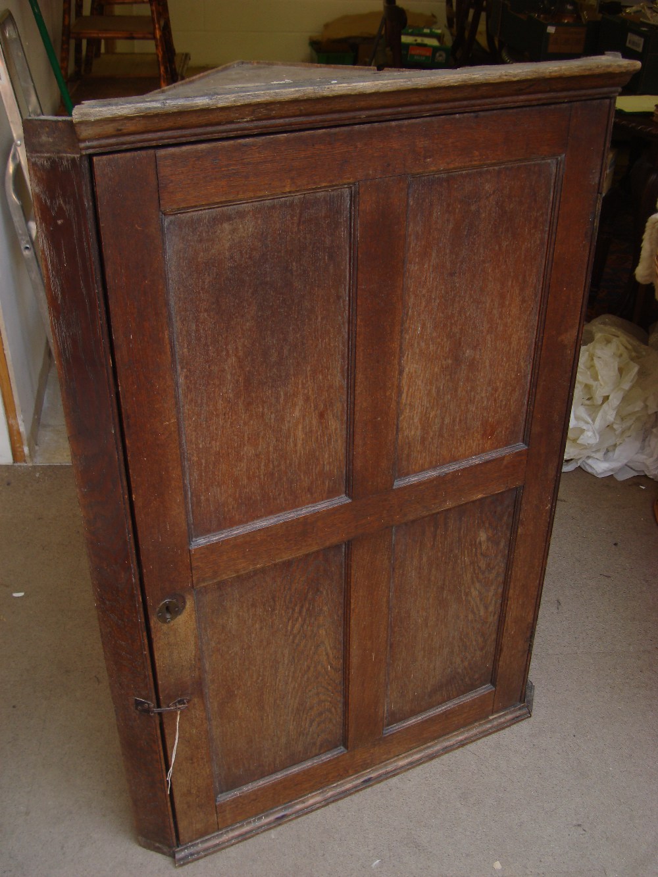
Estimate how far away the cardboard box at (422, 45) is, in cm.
546.9
